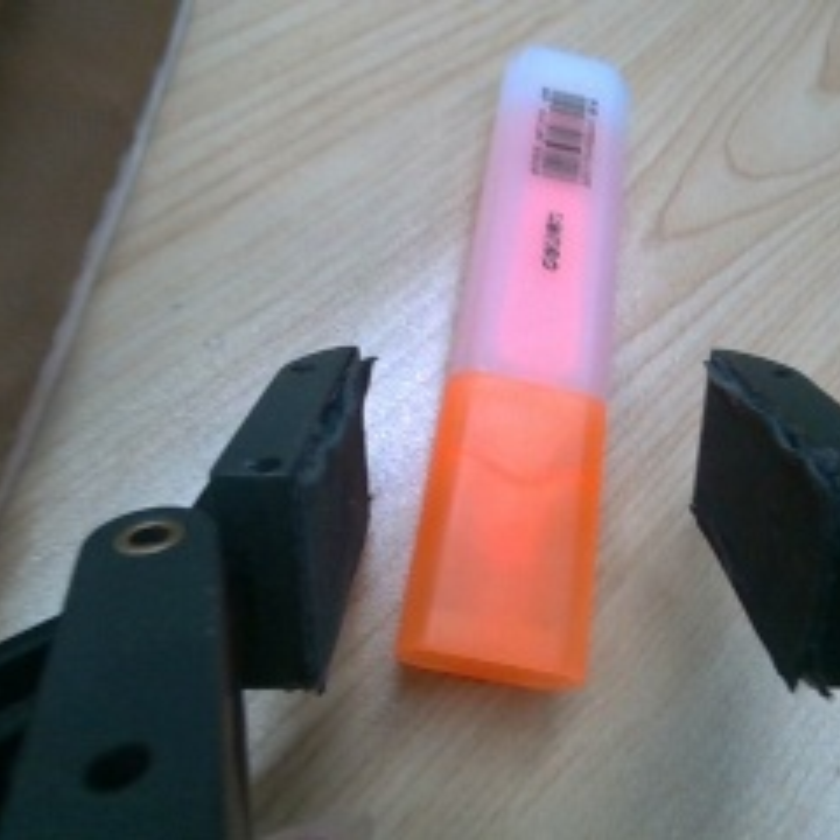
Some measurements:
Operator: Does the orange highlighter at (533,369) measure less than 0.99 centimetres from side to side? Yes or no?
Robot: no
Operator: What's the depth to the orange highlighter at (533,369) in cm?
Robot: Around 11.2 centimetres.
